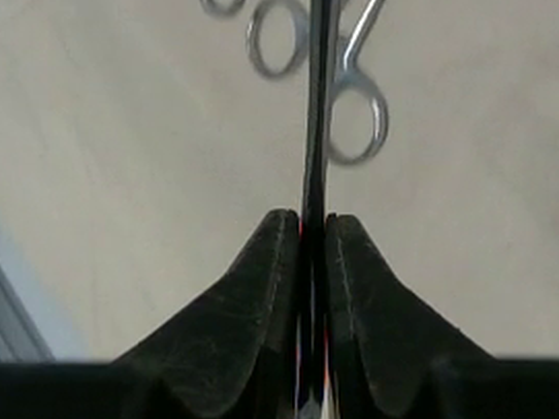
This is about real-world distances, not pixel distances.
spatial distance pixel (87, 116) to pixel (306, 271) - 270 mm.
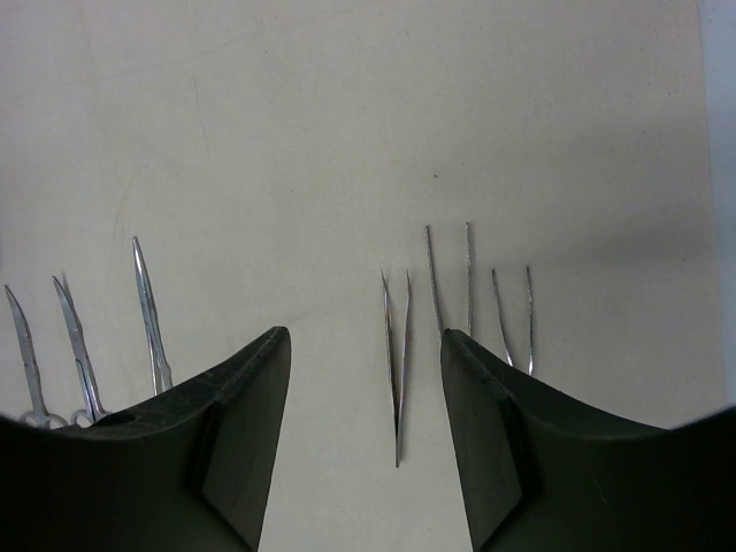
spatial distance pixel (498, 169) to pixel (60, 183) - 283 mm.
